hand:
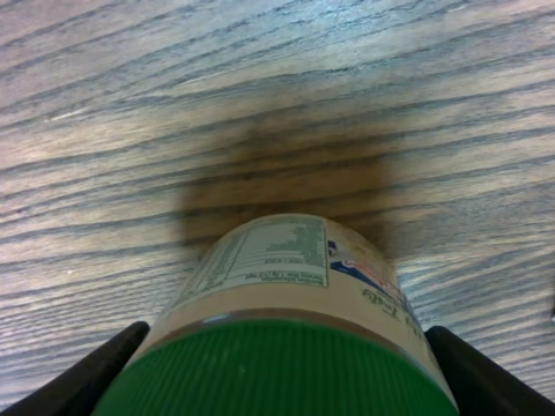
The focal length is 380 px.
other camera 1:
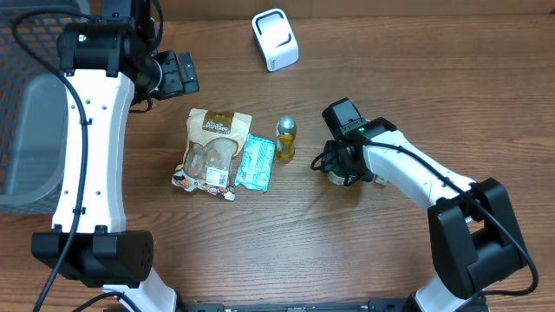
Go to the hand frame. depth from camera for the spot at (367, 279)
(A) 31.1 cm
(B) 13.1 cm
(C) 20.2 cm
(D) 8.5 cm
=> D
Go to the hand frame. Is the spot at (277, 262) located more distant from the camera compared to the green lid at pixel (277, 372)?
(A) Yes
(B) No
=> A
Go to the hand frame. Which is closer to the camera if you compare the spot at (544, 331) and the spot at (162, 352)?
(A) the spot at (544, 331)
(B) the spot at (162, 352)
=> B
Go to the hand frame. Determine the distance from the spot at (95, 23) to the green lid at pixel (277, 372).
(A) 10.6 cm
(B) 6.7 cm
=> A
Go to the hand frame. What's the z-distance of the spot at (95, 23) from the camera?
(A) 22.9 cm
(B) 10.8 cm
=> B
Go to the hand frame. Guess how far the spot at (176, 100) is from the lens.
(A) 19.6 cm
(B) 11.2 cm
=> B
